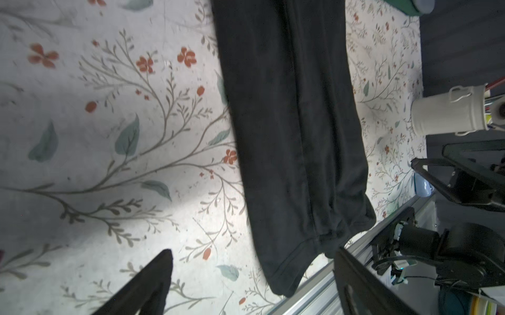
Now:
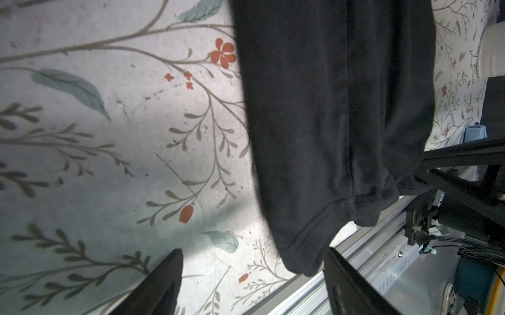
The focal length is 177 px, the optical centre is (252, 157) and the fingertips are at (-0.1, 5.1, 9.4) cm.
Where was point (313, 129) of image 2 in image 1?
[284, 194]
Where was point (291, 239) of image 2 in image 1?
[274, 269]
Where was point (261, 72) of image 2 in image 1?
[251, 166]
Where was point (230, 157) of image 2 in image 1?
[233, 215]
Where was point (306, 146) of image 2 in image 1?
[281, 205]
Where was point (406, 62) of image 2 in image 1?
[343, 146]
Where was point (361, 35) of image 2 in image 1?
[309, 138]
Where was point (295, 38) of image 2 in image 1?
[270, 147]
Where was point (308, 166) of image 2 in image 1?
[283, 217]
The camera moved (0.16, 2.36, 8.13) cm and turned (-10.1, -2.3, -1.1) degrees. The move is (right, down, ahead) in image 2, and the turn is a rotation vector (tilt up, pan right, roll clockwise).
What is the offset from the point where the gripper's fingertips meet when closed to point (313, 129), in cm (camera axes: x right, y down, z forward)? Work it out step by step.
In image 1: (284, 194)
Lens distortion: small, but non-square pixels can throw off triangulation
Estimated depth ~ 12.3 cm
Right of the camera ~ 4.2 cm
Down from the camera ~ -1.8 cm
From the fingertips = (right, down, depth) - fingertips = (4.2, -1.8, 12.3) - (-0.1, 5.1, 9.4) = (4.3, -6.9, 2.9) cm
Between the fingers? no
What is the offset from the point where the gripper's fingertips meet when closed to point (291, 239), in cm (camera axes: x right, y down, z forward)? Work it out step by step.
In image 1: (274, 269)
Lens distortion: small, but non-square pixels can throw off triangulation
Estimated depth ~ 13.7 cm
Right of the camera ~ 3.0 cm
Down from the camera ~ 5.9 cm
From the fingertips = (right, down, depth) - fingertips = (3.0, 5.9, 13.7) - (-0.1, 5.1, 9.4) = (3.1, 0.8, 4.3) cm
Between the fingers? no
